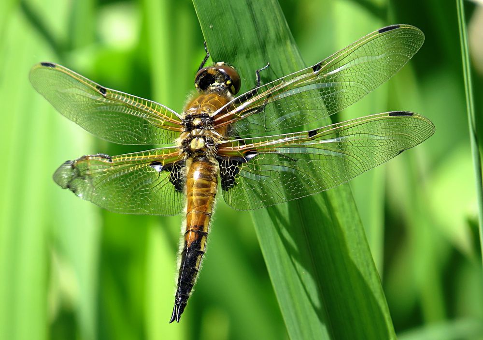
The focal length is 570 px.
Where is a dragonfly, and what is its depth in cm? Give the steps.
Location: (235, 138)
Endpoints: (55, 172), (429, 120)
Apparent size = sqrt((429 - 55)**2 + (172 - 120)**2) = 378 px
True size ~ 6.3 cm
Depth = focal length * true size / apparent size = 570 * 6.3 / 378 = 9.5 cm
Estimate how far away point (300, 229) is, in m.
0.08
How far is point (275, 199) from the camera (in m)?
0.08
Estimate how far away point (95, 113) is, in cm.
10.3
